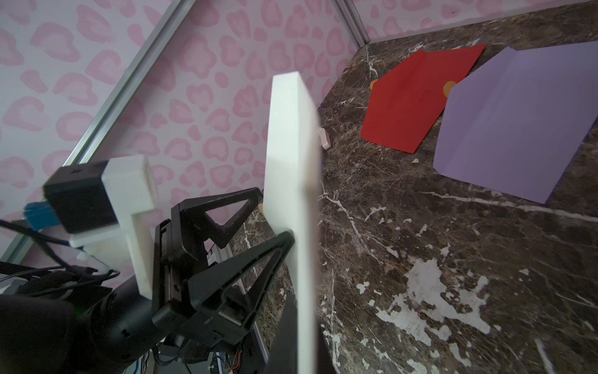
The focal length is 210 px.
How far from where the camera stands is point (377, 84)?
1.500 ft

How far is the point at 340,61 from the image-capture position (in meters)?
0.67

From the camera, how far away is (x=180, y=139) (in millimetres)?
553

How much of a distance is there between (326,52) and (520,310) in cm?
67.6

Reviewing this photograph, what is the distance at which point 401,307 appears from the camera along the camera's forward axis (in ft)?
0.92

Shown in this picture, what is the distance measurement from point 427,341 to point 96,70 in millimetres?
722

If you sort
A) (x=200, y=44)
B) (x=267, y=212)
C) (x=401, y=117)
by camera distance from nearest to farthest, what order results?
(x=267, y=212), (x=401, y=117), (x=200, y=44)

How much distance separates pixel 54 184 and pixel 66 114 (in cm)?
51.0

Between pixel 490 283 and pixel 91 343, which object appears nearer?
pixel 91 343

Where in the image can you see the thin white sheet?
(291, 146)

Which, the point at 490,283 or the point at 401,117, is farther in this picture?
the point at 401,117

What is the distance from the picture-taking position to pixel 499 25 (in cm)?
36.7

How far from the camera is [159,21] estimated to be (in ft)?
1.40

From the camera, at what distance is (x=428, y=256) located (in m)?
0.29

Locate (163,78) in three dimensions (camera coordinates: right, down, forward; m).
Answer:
(-0.312, -0.240, 0.491)

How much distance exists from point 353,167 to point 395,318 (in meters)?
0.27

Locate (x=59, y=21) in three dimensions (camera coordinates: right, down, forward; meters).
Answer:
(-0.443, -0.290, 0.390)

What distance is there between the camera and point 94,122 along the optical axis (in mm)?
433
